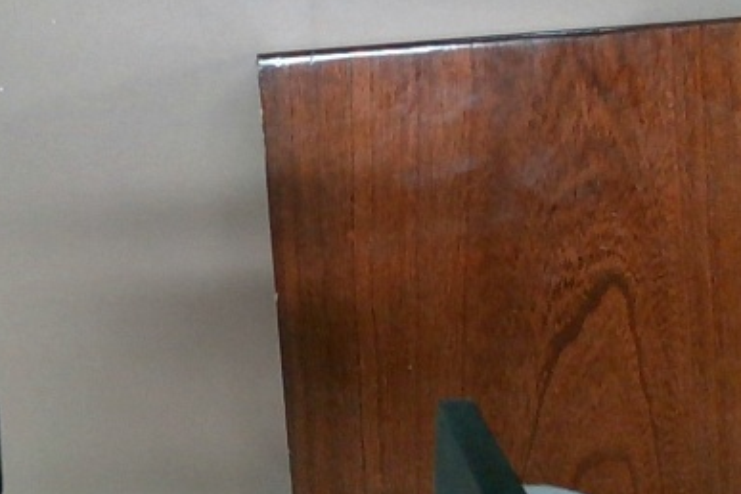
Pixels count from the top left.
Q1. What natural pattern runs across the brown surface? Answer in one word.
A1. Woodgrain

Q2. Along the gripper's forward direction, how far do the fingertips have left to the spot at (563,297)? Report lengths in m.
A2. 0.180

Q3. State whether the spot at (563,297) appears left or right of the gripper.
A3. right

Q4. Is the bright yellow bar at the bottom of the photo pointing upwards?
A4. The bar is dark green, not yellow.

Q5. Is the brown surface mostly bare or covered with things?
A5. The part of the brown surface in view is mostly bare.

